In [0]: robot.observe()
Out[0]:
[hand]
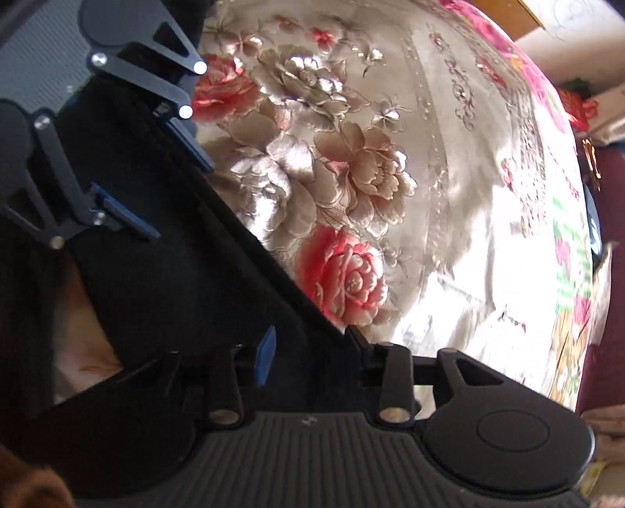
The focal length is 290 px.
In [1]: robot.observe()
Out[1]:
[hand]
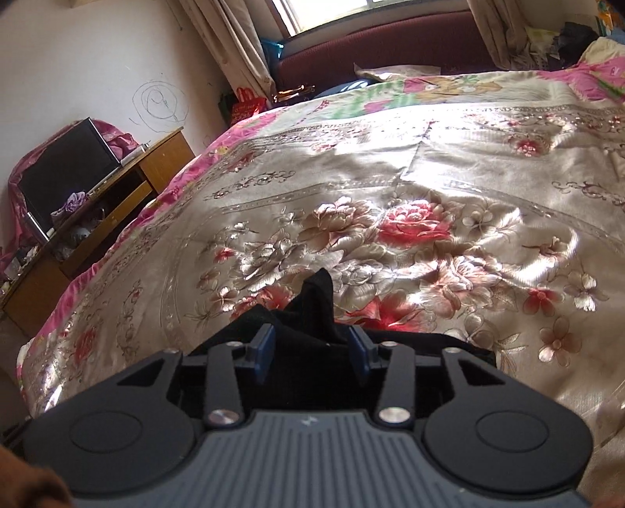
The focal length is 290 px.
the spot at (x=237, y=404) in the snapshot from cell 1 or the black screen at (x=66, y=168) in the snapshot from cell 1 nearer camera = spot at (x=237, y=404) in the snapshot from cell 1
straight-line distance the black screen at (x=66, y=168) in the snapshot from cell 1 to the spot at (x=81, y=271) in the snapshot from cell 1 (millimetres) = 652
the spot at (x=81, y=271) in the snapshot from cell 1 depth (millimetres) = 1036
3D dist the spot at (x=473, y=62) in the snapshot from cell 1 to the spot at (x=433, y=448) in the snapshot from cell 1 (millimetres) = 2052
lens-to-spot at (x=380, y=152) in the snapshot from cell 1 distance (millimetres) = 483
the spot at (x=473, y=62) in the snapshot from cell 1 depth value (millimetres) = 1283
